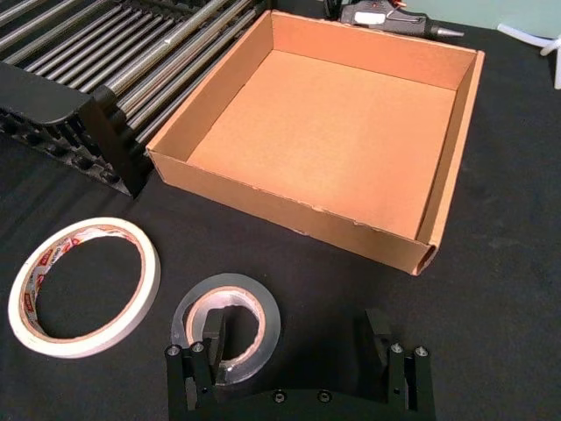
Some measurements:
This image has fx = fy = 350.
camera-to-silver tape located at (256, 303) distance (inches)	8
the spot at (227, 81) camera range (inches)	12
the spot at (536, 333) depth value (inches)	8
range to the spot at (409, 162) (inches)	11
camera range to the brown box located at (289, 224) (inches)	9
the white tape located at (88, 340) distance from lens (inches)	8
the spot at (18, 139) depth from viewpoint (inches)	12
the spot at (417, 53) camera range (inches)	12
